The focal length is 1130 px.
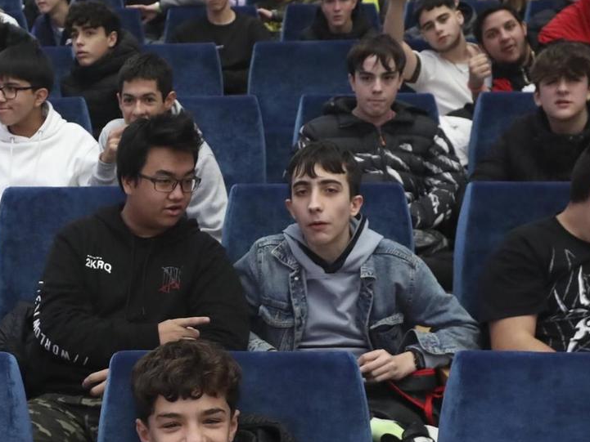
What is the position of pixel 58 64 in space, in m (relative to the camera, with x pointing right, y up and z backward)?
(-0.86, 0.57, -4.06)

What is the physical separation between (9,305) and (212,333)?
1.78ft

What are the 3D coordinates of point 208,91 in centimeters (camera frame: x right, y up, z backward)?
(-31, 46, -407)

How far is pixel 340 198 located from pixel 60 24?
3.04 m

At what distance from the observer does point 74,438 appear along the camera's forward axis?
2.05m

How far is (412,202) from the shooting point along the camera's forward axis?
10.2 feet

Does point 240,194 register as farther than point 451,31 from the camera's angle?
No

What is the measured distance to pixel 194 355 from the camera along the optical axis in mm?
1588

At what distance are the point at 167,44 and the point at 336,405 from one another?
8.78 feet

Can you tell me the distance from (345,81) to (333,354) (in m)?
2.38

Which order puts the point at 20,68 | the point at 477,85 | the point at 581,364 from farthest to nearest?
the point at 477,85
the point at 20,68
the point at 581,364

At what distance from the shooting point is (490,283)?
7.51ft

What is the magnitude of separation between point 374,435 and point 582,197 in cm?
63

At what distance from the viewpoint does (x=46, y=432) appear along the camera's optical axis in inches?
79.8

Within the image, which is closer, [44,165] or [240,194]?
[240,194]

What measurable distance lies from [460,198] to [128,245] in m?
1.22

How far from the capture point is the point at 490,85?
3922mm

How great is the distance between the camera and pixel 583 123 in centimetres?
303

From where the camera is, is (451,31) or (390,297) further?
(451,31)

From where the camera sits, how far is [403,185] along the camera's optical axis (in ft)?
10.0

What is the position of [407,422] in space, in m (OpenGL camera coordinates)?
(0.20, -0.37, -2.10)

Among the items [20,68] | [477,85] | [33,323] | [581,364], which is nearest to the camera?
[581,364]

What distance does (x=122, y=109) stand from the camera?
3024 mm
